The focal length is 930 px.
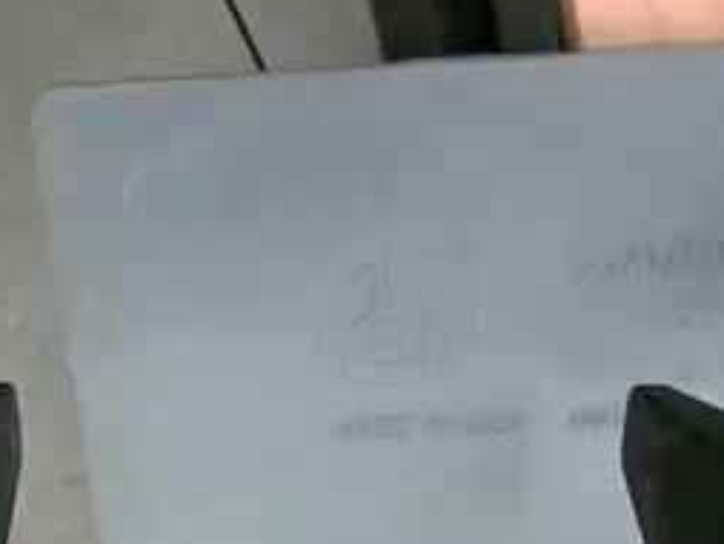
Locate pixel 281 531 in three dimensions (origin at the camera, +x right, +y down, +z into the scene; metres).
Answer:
(-0.011, 0.034, 0.122)

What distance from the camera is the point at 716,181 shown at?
0.109m

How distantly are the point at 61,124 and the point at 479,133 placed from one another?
4.8 centimetres

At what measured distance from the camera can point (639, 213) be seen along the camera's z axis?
4.32 inches

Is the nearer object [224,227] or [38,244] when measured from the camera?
[224,227]

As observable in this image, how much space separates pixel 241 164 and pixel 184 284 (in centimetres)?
1.7

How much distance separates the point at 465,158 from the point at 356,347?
0.026 metres

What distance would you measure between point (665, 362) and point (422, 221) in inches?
1.35

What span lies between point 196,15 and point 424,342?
85.1 centimetres

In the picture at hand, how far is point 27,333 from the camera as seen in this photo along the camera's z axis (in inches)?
39.84

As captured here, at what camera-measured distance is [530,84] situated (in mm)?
106

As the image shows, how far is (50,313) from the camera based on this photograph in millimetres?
1005

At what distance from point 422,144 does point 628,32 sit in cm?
3.1

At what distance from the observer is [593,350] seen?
0.115m

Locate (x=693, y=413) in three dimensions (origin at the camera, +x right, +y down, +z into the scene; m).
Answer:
(0.034, 0.015, 0.099)

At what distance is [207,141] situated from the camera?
105 mm

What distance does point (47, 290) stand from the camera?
99.5 centimetres

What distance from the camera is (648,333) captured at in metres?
0.114

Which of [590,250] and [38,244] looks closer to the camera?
[590,250]

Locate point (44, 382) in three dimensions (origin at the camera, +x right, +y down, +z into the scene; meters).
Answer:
(-0.366, 0.127, 1.035)
